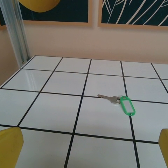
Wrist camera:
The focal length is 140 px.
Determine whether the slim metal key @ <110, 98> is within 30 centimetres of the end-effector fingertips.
Yes
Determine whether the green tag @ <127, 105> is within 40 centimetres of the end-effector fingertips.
Yes
